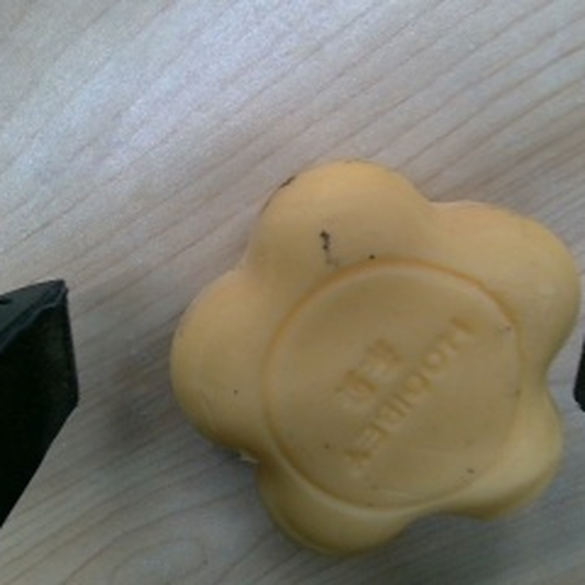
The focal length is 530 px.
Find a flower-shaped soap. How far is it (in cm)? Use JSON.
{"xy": [366, 347], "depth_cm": 7.5}
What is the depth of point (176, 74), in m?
0.100
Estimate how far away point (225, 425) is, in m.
0.080
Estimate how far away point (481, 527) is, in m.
0.120
